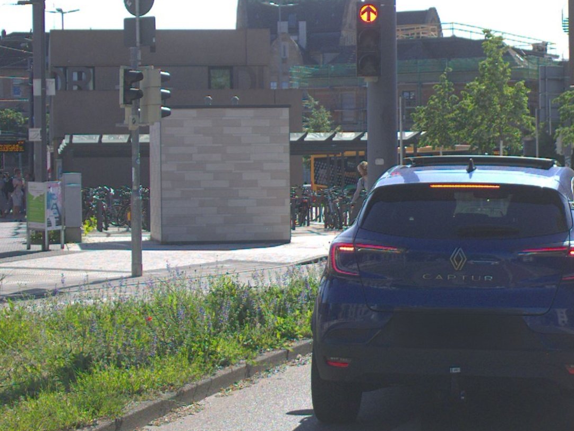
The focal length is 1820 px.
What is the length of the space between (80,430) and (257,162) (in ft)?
93.3

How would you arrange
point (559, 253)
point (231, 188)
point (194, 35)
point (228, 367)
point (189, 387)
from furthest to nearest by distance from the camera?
point (194, 35), point (231, 188), point (228, 367), point (189, 387), point (559, 253)

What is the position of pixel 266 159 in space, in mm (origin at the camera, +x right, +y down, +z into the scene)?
(-430, -1159, 37990)

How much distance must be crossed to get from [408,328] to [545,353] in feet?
2.53

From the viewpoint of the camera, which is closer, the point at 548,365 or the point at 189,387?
the point at 548,365

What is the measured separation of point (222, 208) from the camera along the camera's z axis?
3791 cm

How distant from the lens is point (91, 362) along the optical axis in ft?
39.2

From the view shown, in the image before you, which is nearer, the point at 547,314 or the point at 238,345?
the point at 547,314

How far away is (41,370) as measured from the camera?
1199cm

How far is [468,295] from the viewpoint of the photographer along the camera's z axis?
10095 millimetres

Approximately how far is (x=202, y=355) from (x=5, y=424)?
11.2ft

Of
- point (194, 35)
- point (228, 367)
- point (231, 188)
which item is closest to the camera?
point (228, 367)

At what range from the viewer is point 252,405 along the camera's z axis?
11.7 m

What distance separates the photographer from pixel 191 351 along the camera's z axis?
43.6 ft

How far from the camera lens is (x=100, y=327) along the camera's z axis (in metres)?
14.4

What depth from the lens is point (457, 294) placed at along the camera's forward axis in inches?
399

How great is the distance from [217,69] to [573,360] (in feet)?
217

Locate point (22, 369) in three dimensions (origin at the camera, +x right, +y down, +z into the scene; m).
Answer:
(-1.79, 1.03, 12.36)

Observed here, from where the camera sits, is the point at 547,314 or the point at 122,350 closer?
the point at 547,314

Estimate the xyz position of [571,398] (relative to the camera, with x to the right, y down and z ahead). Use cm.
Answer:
(160, 102, 1022)

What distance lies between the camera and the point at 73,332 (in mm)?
14450

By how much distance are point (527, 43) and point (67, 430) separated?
48546 mm

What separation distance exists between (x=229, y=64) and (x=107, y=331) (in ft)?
211
